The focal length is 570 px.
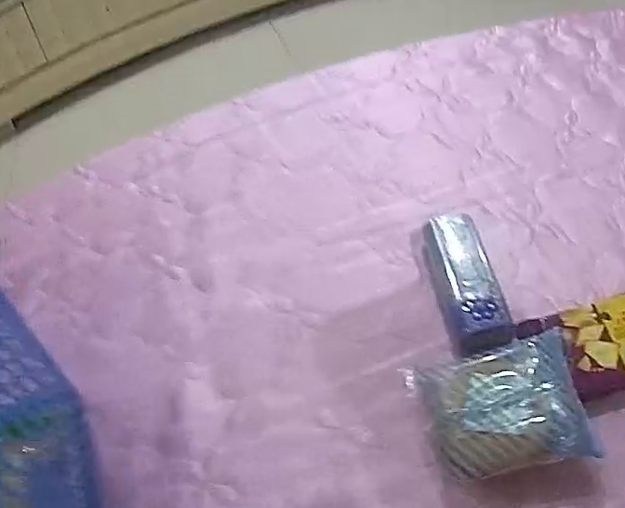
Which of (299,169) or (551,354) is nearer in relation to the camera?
(551,354)

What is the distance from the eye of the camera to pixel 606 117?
365mm

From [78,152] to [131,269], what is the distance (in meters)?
1.053

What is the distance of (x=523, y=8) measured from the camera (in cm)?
135.0

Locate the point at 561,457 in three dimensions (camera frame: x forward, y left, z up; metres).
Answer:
(0.206, -0.101, -0.082)

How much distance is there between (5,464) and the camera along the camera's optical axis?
0.576ft

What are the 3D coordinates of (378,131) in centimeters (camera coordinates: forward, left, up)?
(39.1, -4.3, 8.6)

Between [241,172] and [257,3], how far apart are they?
1.263m

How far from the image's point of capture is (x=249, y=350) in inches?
11.57

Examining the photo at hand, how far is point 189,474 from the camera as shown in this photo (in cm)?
25.5

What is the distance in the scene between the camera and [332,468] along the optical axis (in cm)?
24.3

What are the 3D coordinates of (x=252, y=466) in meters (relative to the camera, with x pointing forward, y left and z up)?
(0.252, 0.031, -0.096)

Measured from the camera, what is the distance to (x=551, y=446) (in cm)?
20.7

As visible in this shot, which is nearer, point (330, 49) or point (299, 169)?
point (299, 169)

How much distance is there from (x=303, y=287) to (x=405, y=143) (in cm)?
13.1

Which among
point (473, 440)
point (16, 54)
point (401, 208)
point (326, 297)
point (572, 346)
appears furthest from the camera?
point (16, 54)

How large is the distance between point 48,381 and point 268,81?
1104 mm

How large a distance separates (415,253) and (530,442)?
0.132 meters

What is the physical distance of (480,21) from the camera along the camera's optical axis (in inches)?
51.77

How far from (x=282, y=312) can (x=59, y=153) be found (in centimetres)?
118.9

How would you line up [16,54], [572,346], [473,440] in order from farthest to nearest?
[16,54]
[572,346]
[473,440]

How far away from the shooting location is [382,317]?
11.43 inches

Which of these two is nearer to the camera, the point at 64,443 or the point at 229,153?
the point at 64,443
